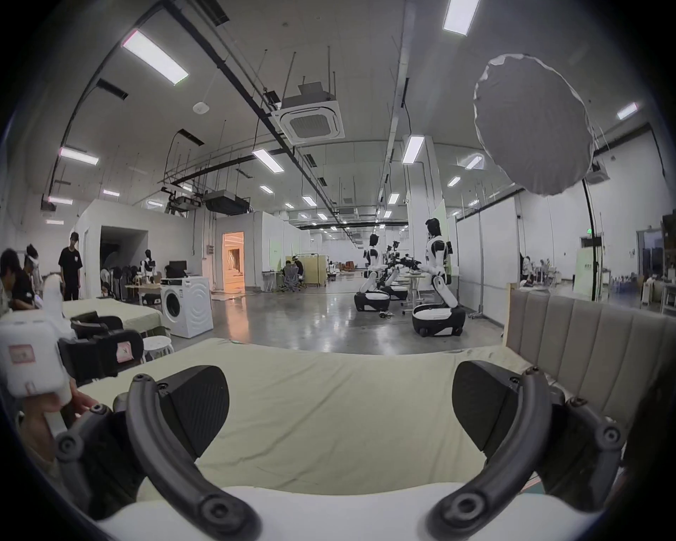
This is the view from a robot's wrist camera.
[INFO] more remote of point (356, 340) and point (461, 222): Point (461, 222)
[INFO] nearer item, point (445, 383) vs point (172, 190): Point (445, 383)
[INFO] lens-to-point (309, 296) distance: 6.32 m
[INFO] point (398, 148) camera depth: 6.10 m
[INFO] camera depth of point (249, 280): 7.42 m
